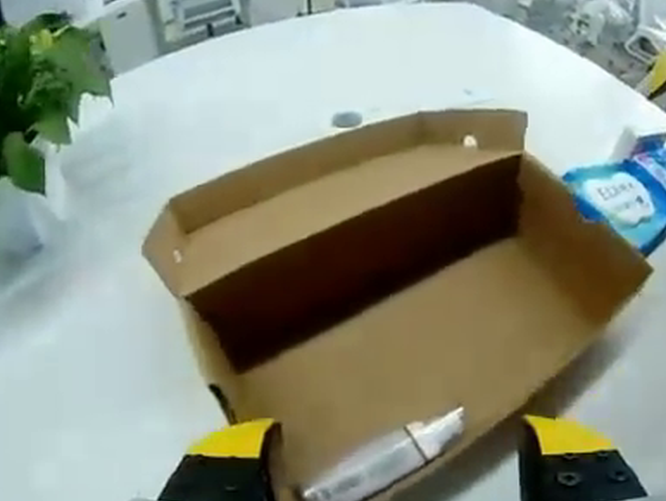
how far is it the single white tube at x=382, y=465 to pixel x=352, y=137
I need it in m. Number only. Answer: 0.316
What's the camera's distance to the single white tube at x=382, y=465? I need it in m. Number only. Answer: 0.193
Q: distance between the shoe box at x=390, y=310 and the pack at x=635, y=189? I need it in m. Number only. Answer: 0.331
